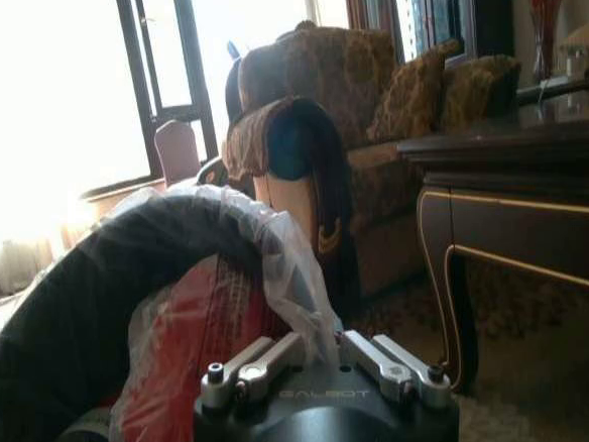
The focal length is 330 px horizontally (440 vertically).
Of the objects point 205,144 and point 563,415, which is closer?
point 563,415

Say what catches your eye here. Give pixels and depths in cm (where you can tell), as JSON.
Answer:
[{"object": "patterned armchair", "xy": [354, 124], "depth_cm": 180.7}, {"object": "dark wooden table", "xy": [516, 186], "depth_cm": 61.5}, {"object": "word GALBOT", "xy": [317, 394]}]

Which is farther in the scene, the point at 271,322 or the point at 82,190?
the point at 82,190

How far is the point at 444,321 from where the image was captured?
86.3cm

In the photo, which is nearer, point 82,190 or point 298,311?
point 298,311

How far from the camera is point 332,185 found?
48.18 inches

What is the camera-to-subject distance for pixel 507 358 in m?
0.934

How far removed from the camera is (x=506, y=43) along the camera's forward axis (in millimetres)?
2470

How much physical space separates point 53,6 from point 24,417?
3.958 m

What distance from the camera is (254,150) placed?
3.817 ft

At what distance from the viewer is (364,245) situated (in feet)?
4.244

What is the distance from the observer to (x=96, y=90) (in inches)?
130.31

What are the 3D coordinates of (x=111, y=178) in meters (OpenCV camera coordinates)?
(-1.904, -0.334, 3.416)

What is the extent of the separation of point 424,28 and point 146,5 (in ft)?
9.112

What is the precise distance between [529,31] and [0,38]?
428.8 cm

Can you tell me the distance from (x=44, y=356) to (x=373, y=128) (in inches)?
67.28

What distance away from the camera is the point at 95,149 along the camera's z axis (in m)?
3.343

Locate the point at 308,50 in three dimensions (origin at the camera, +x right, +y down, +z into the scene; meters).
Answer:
(0.075, -0.698, 1.799)
